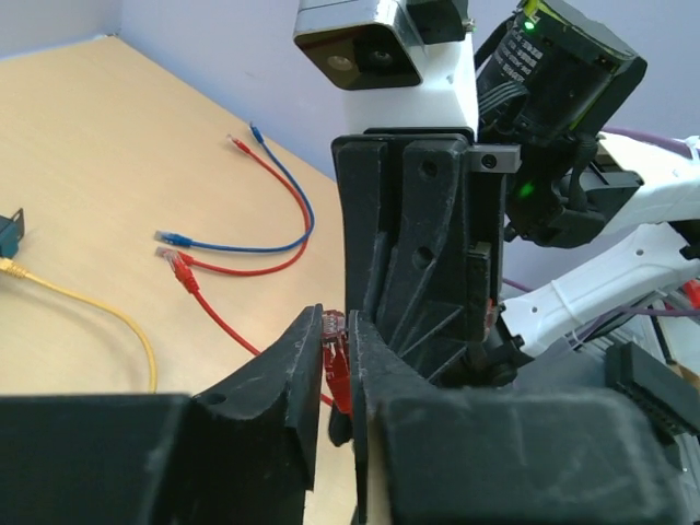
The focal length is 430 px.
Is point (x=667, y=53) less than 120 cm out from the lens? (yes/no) Yes.
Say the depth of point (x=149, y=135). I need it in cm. It's roughly 64.2 cm from the lens.
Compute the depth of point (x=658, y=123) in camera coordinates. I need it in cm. Close to 60.8 cm.
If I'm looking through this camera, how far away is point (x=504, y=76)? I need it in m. Depth: 0.209 m.
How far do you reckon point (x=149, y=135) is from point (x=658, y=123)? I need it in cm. approx 74.8 cm
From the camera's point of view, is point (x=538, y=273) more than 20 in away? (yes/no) Yes.
